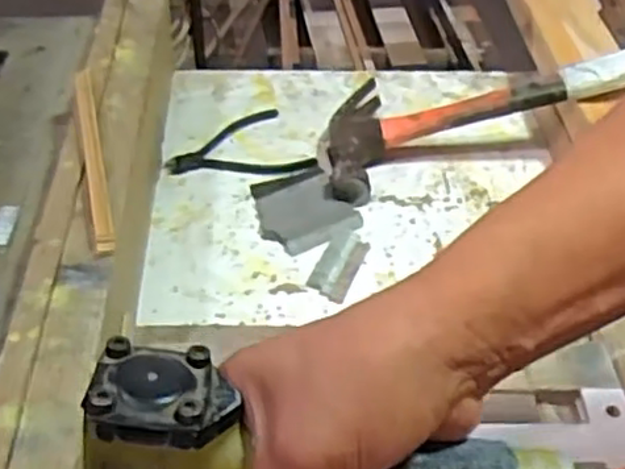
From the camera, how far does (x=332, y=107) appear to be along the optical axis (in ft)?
2.408

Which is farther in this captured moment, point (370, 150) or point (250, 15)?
point (250, 15)

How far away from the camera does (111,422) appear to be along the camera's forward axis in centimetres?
26.5

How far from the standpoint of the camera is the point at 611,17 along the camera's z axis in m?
0.750

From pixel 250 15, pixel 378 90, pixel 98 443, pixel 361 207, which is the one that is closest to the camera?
pixel 98 443

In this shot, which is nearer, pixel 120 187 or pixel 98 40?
pixel 120 187

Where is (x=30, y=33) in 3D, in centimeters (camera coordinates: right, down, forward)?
(-23.9, -17.1, 70.0)

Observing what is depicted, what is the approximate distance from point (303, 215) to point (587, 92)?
237 millimetres

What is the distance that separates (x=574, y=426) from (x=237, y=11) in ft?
6.268

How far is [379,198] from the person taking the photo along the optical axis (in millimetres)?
650

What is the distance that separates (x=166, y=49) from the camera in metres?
0.678

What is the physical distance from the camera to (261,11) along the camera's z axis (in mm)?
2249

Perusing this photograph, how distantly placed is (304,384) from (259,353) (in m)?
0.029

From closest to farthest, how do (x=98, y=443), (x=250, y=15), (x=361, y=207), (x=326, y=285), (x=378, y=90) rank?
1. (x=98, y=443)
2. (x=326, y=285)
3. (x=361, y=207)
4. (x=378, y=90)
5. (x=250, y=15)

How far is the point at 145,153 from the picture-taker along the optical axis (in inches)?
21.67

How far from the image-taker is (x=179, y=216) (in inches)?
24.72

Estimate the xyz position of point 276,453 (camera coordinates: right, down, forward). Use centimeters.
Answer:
(-1.1, 7.1, 26.8)

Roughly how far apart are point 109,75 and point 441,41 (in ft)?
5.448

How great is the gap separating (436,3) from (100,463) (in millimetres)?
2228

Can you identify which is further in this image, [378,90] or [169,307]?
[378,90]

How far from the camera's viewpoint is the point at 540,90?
25.57 inches

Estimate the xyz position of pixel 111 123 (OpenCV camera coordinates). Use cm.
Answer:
(-13.6, -7.5, 56.0)

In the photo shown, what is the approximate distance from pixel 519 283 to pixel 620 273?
3.7cm
